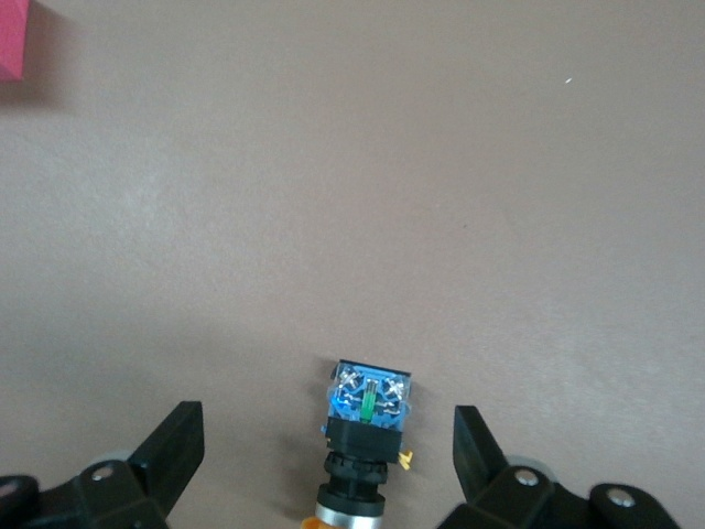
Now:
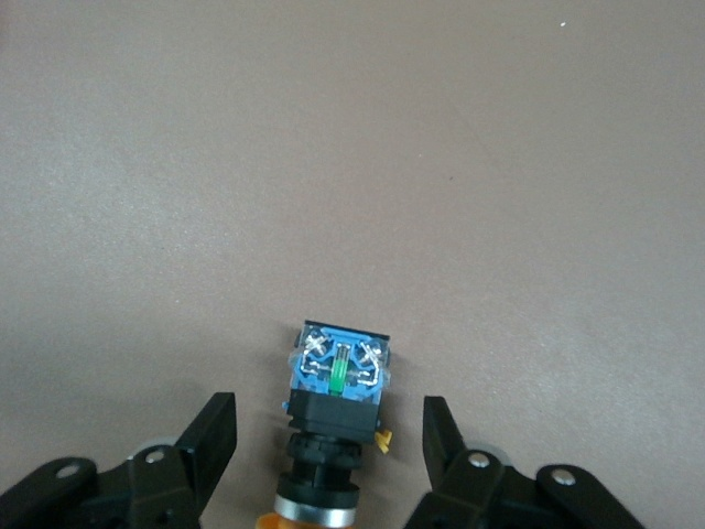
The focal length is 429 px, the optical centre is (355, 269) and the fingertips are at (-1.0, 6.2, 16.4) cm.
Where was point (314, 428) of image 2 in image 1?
[348, 450]
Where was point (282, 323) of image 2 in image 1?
[318, 355]
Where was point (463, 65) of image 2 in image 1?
[476, 122]
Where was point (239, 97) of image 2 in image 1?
[277, 153]
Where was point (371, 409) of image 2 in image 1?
[395, 434]
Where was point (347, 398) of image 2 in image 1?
[375, 425]
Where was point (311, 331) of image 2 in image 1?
[344, 367]
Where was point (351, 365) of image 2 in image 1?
[379, 397]
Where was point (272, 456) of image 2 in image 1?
[312, 471]
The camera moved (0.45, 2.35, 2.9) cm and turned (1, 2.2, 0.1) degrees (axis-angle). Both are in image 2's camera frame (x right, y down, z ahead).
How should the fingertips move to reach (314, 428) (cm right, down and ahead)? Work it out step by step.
In image 1: (348, 450)
Lens distortion: small
Without the rotation = (348, 450) rotated by (-1, -2.2, -0.1) degrees = (332, 459)
Shift in y = 459 - 428 = 31 px
Pixels from centre = 459 - 269 = 190 px
Depth = (focal length × move down - pixels from centre × move ahead) / shift = (429 × 2.35 - 190 × 2.9) / 31 = (1008.15 - 551) / 31 = 457.15 / 31 = 14.7 cm
Right of the camera = (x - centre x) × depth / focal length = (314 - 355) × 14.7 / 429 = -1.4 cm
Down from the camera = (y - centre y) × depth / focal length = (428 - 269) × 14.7 / 429 = 5.4 cm
Offset = (right, down, depth) - fingertips = (-1.4, 5.4, 14.7) - (-1.0, 6.2, 16.4) = (-0.4, -0.8, -1.7) cm
Between the fingers? yes
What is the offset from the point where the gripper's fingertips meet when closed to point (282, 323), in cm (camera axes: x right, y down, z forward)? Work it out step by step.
In image 1: (318, 355)
Lens distortion: small
Without the rotation = (318, 355) rotated by (-1, -2.2, -0.1) degrees = (301, 363)
Shift in y = 363 - 323 = 40 px
Pixels from centre = 363 - 269 = 94 px
Depth = (focal length × move down - pixels from centre × move ahead) / shift = (429 × 2.35 - 94 × 2.9) / 40 = (1008.15 - 272.6) / 40 = 735.55 / 40 = 18.4 cm
Right of the camera = (x - centre x) × depth / focal length = (282 - 355) × 18.4 / 429 = -3.1 cm
Down from the camera = (y - centre y) × depth / focal length = (323 - 269) × 18.4 / 429 = 2.3 cm
Offset = (right, down, depth) - fingertips = (-3.1, 2.3, 18.4) - (-1.0, 6.2, 16.4) = (-2.1, -3.9, 2.0) cm
Between the fingers? no
